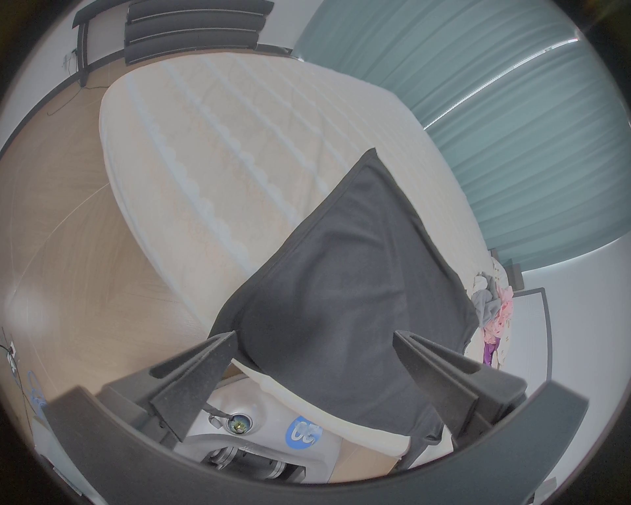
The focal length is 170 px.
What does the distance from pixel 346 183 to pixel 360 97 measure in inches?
19.10

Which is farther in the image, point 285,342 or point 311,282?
point 311,282

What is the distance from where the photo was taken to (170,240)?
0.441 feet

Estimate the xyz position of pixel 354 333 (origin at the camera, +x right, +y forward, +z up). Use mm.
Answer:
(49, 192, -100)

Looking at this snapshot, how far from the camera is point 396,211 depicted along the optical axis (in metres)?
0.30

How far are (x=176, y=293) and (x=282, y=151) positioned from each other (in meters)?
0.22

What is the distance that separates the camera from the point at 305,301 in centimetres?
17.7

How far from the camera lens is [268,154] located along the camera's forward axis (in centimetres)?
20.3

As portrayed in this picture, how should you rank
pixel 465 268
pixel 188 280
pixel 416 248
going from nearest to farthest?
pixel 188 280 < pixel 416 248 < pixel 465 268

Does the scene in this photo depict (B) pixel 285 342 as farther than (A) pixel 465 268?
No

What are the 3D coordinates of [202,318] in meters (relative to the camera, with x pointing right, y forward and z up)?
(-0.107, 0.140, -0.065)

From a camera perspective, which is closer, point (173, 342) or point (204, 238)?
point (204, 238)

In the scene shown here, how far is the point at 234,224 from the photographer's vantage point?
0.16m

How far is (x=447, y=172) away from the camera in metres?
0.79

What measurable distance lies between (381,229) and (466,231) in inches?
28.87

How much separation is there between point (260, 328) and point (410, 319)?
0.773 feet

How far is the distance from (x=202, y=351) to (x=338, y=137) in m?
0.37

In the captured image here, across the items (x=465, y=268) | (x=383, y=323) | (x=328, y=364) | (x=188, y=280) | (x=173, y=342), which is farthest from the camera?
(x=465, y=268)

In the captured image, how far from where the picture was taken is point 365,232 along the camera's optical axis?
9.71 inches

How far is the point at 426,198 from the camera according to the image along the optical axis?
1.428 feet

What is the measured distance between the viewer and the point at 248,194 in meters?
0.18

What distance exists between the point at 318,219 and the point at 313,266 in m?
0.06

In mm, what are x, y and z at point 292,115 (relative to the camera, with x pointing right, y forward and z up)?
(-39, 250, 240)
